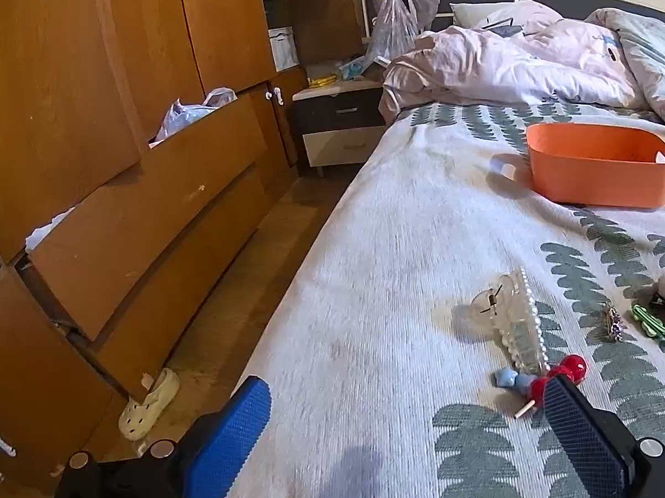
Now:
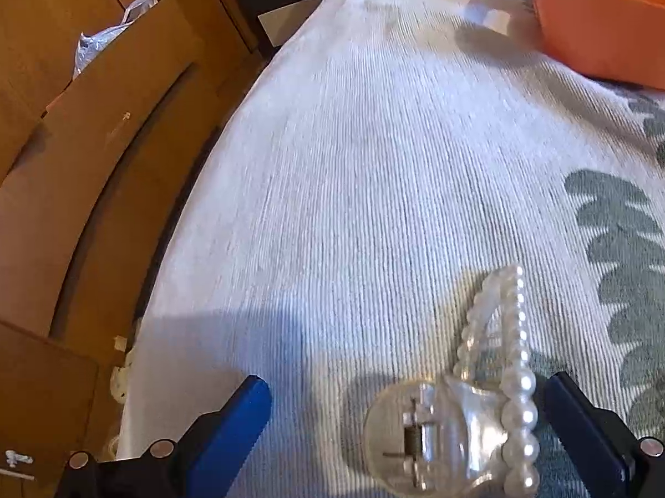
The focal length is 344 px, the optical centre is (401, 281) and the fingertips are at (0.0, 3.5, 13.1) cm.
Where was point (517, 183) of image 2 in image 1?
[519, 245]
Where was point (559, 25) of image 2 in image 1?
[542, 175]
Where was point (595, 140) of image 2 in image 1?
[555, 230]
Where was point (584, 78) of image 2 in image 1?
[553, 202]
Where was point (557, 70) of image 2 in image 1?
[539, 199]
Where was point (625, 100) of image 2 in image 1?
[572, 211]
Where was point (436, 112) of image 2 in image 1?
[480, 216]
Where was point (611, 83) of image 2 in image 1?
[567, 204]
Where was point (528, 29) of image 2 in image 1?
[525, 176]
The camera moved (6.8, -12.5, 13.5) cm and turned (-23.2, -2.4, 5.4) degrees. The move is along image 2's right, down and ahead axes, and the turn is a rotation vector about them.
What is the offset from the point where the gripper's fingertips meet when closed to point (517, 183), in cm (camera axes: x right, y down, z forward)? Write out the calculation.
Same point in image 1: (519, 245)
Lens distortion: small
Corrected for the turn = (519, 245) rotated by (23.2, 2.4, -5.4) degrees = (543, 72)
Shift in y = 72 - 183 = -111 px
Pixels from centre = 72 - 281 = -209 px
Depth = (focal length * move down - pixels from centre * move ahead) / shift = (344 * (-12.5) - (-209) * 13.5) / (-111) = (-4300 - (-2821.5)) / (-111) = -1478.5 / (-111) = 13.3 cm
Right of the camera ≈ 4.8 cm
Down from the camera ≈ -4.1 cm
From the fingertips = (right, down, depth) - fingertips = (4.8, -4.1, 13.3) - (0.0, 3.5, 13.1) = (4.8, -7.6, 0.2) cm
Between the fingers? no
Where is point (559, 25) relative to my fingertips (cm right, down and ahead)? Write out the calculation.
Same point in image 1: (542, 175)
Lens distortion: too large to triangulate
Depth by eye ≈ 14.3 cm
Right of the camera ≈ 9.3 cm
Down from the camera ≈ -15.0 cm
From the fingertips = (right, down, depth) - fingertips = (9.3, -15.0, 14.3) - (0.0, 3.5, 13.1) = (9.3, -18.5, 1.2) cm
Between the fingers? no
